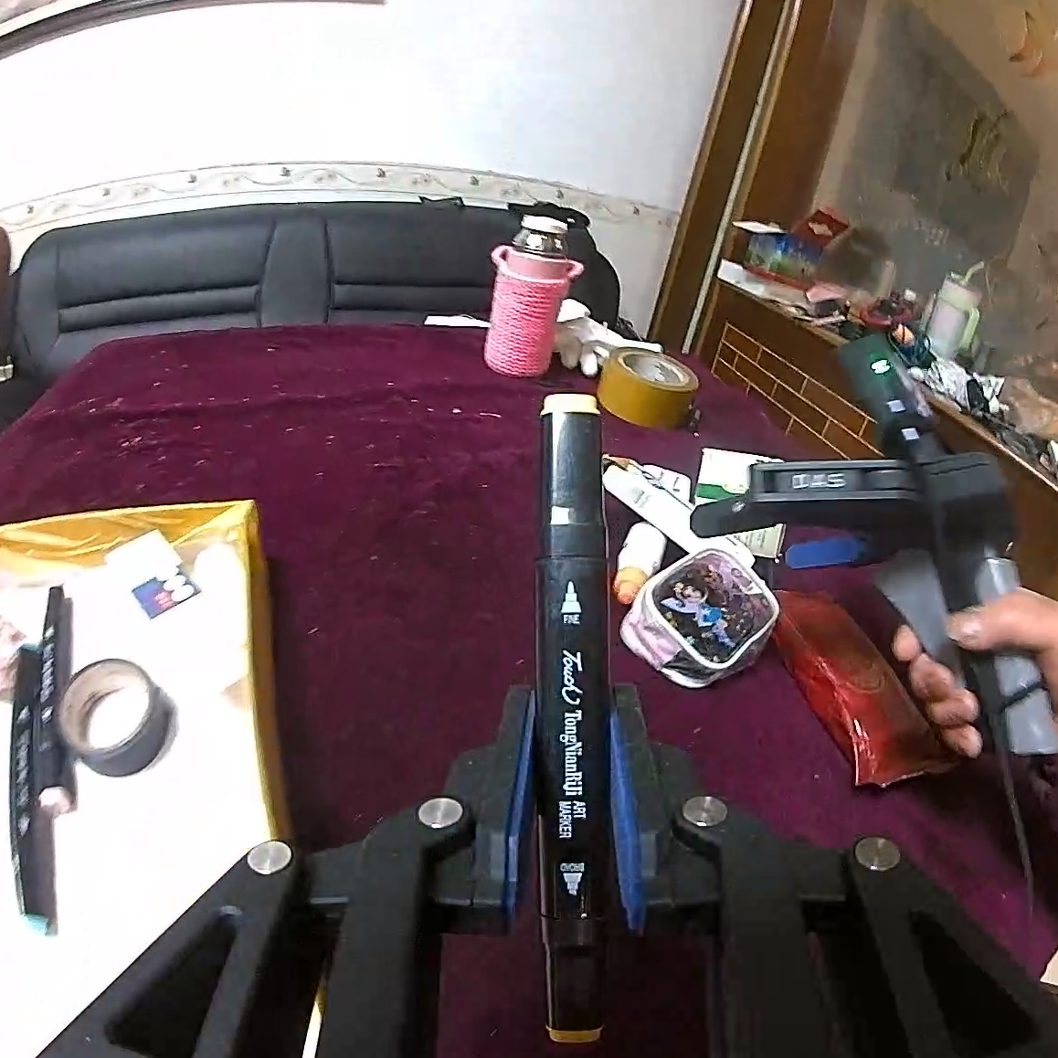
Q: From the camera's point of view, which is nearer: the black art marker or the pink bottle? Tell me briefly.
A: The closer one is the black art marker.
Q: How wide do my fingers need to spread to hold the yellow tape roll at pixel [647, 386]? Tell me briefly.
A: That'd be about 107 mm.
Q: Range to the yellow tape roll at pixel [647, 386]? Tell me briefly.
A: It's about 565 mm away.
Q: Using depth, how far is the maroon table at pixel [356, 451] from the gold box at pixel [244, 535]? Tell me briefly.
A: Around 180 mm.
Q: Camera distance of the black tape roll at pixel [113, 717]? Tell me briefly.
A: Around 190 mm.
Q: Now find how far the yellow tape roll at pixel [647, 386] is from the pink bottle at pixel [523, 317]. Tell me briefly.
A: Best guess: 156 mm.
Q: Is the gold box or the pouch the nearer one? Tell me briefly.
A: Closer: the gold box
